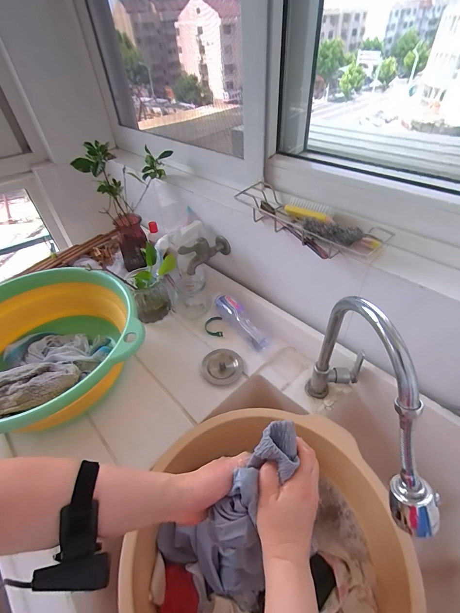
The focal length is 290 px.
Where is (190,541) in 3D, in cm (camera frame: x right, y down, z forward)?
(-6.0, 36.0, 44.8)

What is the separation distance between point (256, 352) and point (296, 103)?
0.489 m

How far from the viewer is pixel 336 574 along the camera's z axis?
418 mm

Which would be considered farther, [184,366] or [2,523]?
[184,366]

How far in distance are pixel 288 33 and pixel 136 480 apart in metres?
0.693

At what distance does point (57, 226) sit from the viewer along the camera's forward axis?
1176mm

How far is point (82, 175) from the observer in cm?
94.3

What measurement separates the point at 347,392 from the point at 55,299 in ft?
2.190

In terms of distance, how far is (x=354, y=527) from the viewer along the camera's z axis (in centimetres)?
48.0

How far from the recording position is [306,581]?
0.290 metres

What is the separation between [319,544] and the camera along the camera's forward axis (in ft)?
1.528

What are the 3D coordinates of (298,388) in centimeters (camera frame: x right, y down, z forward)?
(13.6, 16.3, 58.5)

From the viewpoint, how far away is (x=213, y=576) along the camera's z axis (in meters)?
0.422

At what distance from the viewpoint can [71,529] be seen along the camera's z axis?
0.304 m

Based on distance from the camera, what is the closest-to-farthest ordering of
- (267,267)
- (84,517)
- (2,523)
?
1. (2,523)
2. (84,517)
3. (267,267)

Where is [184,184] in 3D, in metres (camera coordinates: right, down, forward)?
(-0.124, -0.335, 0.803)

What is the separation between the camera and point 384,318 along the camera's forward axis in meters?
0.333

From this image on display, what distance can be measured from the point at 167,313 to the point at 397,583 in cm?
63.6

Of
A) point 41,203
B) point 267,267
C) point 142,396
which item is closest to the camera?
point 142,396

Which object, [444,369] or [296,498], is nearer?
[296,498]

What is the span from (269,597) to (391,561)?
27.2 cm

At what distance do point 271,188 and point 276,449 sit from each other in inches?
19.13

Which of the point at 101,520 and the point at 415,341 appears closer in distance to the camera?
the point at 101,520
